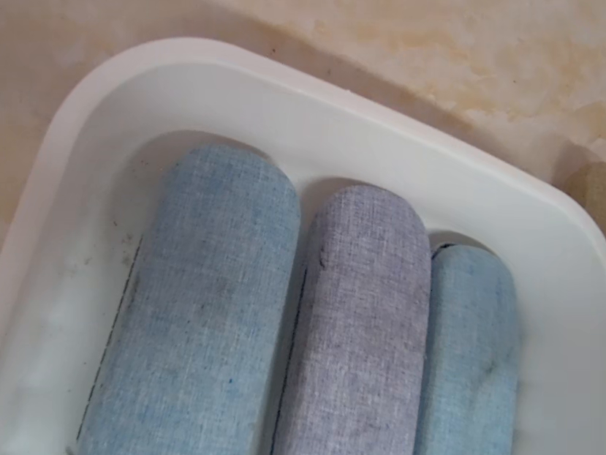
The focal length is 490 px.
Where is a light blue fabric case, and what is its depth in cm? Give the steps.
Location: (177, 396)
Edges: (106, 353), (263, 400)
Span in pixels = sqrt((263 - 106)^2 + (400 - 353)^2) = 164 px
Physical span ≈ 6.1 cm
Distance from the camera = focal length * physical span / span in pixels = 490 * 6.1 / 164 = 18.2 cm
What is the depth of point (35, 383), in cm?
18.7
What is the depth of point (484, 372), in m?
0.230
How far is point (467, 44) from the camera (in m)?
0.310
